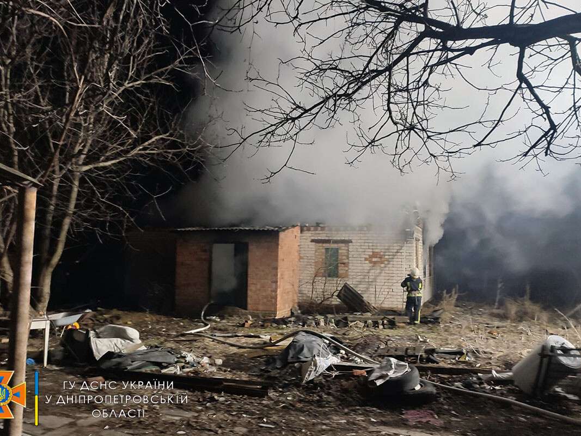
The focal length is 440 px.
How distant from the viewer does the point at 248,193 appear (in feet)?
53.5

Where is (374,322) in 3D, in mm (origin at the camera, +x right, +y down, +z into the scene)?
(2273, 2842, 11884)

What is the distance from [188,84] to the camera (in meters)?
13.8

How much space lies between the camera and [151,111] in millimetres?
11504

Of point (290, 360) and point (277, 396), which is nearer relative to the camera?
point (277, 396)

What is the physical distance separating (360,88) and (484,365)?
544 cm

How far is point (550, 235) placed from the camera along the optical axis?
2031 centimetres

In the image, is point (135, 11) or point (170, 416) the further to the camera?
point (135, 11)

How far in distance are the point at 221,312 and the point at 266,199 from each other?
14.6ft

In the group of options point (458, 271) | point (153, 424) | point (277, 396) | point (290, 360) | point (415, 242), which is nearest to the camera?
point (153, 424)

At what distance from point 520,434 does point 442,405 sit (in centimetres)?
101

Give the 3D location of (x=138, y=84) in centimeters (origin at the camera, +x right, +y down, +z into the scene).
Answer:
(-327, -287, 942)

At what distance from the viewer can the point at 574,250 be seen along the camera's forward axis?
19617 millimetres

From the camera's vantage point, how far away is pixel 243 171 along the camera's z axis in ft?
54.5

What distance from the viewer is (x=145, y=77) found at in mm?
9471

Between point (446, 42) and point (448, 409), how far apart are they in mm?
4256

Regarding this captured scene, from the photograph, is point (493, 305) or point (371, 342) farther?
point (493, 305)

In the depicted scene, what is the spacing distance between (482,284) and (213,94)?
15.5m

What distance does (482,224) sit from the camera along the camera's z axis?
21127mm

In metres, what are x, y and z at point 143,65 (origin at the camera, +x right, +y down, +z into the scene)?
(-3.37, -3.50, 10.06)

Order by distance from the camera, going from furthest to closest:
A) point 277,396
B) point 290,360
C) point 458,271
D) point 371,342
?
point 458,271 → point 371,342 → point 290,360 → point 277,396

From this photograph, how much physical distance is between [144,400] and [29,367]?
2420 millimetres

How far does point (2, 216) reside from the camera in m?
9.39
